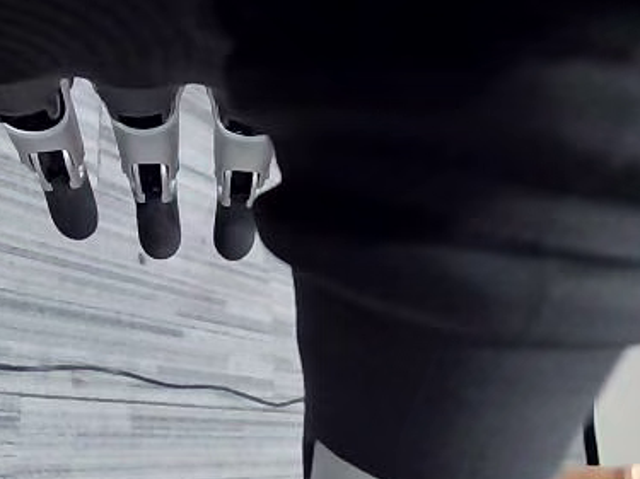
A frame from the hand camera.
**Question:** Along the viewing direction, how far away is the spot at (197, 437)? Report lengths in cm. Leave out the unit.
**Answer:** 79.1

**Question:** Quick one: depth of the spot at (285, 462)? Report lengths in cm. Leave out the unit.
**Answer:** 92.7

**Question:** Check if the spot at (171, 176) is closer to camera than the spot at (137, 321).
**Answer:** yes

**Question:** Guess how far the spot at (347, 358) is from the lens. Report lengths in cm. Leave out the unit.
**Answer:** 7.5

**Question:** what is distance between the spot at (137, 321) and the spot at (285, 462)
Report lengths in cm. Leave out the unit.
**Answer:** 40.4

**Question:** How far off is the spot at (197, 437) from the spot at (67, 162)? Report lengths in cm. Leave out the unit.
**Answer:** 74.8

